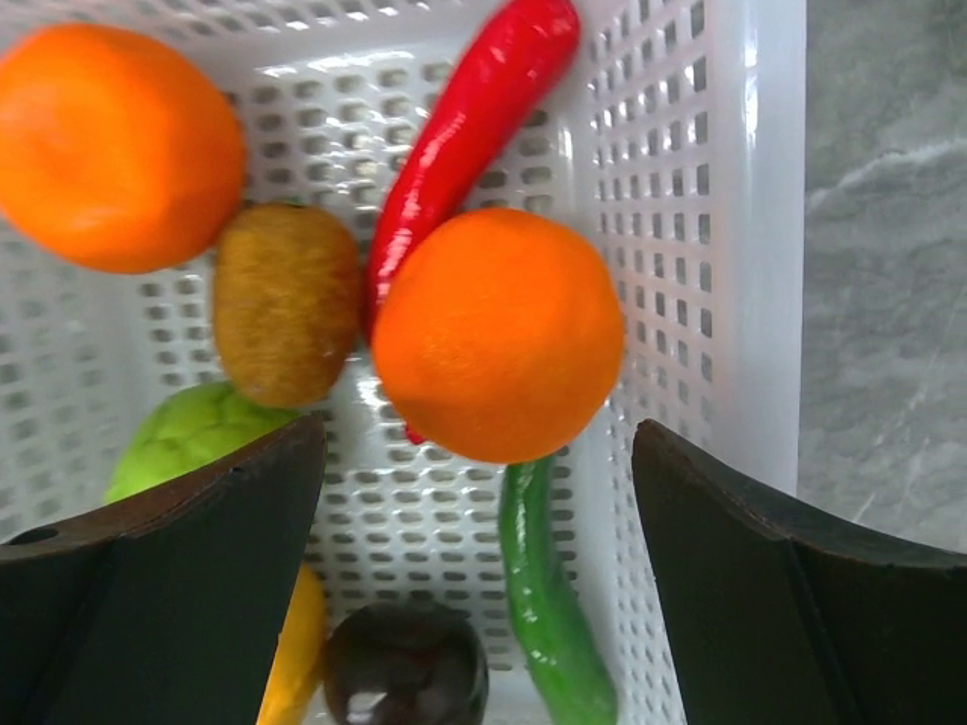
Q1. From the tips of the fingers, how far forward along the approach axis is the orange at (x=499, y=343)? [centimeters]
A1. 2.0 cm along the approach axis.

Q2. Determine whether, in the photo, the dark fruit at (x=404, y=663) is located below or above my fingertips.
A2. In the photo, the dark fruit at (x=404, y=663) is below the fingertips.

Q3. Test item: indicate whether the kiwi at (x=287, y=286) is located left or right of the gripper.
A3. Left.

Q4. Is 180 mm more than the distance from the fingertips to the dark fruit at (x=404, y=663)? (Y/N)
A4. Y

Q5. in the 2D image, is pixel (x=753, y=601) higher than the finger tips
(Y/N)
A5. N.

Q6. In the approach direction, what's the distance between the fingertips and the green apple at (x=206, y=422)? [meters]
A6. Approx. 0.028 m.

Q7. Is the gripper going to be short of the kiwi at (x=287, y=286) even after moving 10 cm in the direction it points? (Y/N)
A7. N

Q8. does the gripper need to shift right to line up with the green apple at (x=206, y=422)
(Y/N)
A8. N

